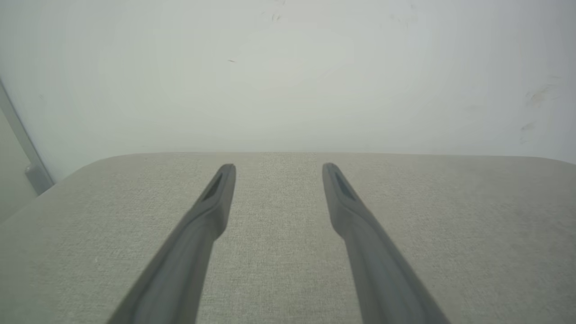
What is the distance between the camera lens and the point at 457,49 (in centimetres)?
51.6

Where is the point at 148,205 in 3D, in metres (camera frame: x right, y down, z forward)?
(-0.188, 0.070, 0.298)

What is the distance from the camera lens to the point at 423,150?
0.65 metres

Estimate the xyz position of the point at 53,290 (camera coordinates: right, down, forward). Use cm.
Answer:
(-22.1, 12.9, 19.3)

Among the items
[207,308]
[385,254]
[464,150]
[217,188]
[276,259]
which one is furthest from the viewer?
[464,150]

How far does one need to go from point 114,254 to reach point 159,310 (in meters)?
0.24

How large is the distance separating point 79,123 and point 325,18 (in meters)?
0.71

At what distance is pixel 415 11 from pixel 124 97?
0.73 metres

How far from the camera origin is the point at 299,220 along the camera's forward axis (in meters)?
0.28

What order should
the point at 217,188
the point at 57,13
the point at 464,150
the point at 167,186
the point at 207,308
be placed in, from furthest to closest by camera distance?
the point at 464,150, the point at 57,13, the point at 167,186, the point at 207,308, the point at 217,188

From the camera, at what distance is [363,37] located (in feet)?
1.64

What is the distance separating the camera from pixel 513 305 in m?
0.19

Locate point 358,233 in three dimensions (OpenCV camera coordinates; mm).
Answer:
(23, 25, 70)

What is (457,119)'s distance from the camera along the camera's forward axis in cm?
60.2

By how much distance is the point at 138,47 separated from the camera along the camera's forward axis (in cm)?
50.6

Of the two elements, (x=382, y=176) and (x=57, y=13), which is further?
(x=57, y=13)

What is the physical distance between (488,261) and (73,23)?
33.91 inches

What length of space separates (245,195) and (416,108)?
1.705 feet

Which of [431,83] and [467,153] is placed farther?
[467,153]

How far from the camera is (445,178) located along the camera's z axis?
37.1 cm

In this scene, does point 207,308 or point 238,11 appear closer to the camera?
point 207,308

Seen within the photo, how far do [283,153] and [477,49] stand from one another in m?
0.54

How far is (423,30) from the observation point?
1.626 feet
